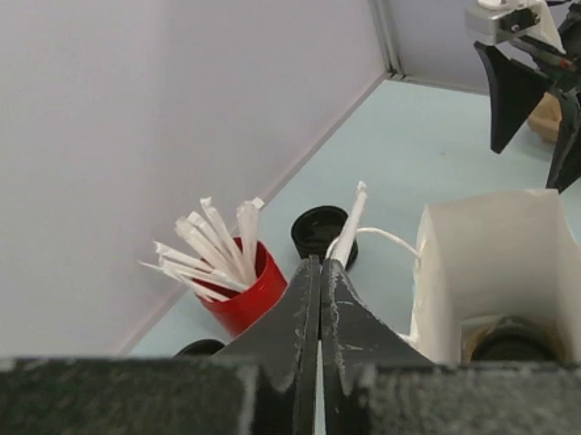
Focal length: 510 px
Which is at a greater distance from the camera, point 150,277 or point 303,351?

point 150,277

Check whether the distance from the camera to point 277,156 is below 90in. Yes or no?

yes

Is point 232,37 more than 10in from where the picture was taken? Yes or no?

yes

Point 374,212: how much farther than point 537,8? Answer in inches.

roughly 18.1in

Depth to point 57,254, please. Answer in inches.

roughly 28.5in

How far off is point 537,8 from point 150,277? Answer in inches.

roughly 26.7in

